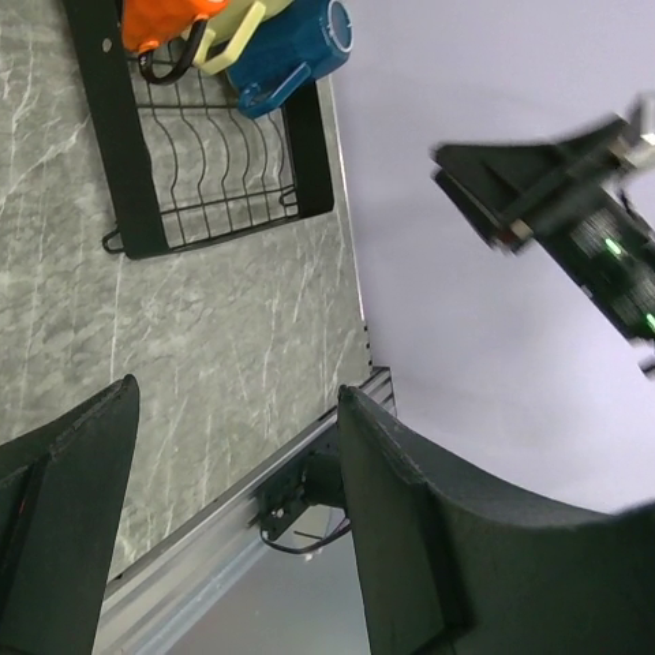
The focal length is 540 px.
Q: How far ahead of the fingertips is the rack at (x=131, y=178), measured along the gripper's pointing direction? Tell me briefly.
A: 258 millimeters or so.
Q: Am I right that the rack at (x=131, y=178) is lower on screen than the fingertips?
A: No.
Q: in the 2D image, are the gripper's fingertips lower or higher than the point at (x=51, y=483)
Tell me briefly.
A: The gripper's fingertips are higher in the 2D image.
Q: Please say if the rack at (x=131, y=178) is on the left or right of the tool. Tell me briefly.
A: Left, judging by the image.
